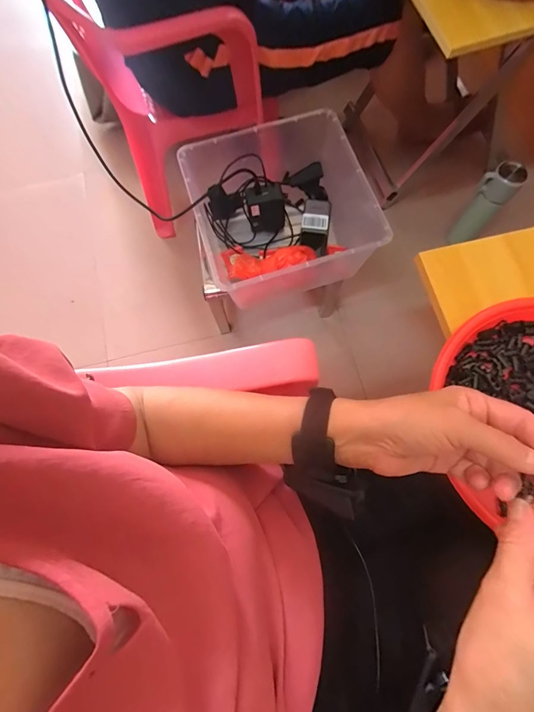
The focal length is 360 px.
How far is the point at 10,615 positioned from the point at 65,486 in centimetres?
6.1

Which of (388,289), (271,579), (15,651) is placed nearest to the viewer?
(15,651)

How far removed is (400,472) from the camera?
0.902ft

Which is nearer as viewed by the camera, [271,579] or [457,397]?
[457,397]

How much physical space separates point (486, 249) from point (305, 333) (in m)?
0.533

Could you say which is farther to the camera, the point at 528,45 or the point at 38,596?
the point at 528,45

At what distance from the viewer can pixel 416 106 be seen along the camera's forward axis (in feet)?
3.483

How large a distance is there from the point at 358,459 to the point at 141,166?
951 millimetres

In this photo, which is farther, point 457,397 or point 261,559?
point 261,559

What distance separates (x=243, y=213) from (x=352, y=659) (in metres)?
0.756

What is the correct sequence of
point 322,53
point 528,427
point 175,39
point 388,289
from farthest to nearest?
point 388,289 → point 322,53 → point 175,39 → point 528,427

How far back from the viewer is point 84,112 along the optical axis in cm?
133.0

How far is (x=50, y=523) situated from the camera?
0.185 m

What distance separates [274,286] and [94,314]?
46.63 inches

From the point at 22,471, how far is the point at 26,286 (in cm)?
164.6

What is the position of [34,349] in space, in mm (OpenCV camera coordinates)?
(-152, -4, 237)

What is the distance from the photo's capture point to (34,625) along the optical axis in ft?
0.594

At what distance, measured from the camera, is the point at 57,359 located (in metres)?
0.239

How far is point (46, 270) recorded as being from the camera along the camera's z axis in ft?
4.859

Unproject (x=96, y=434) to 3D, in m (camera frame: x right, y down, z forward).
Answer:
(-0.118, 0.054, 0.251)

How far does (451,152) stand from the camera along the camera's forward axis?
1.056 meters

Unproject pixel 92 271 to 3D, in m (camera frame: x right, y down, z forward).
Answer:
(-0.694, -0.335, 1.445)

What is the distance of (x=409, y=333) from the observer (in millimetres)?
900
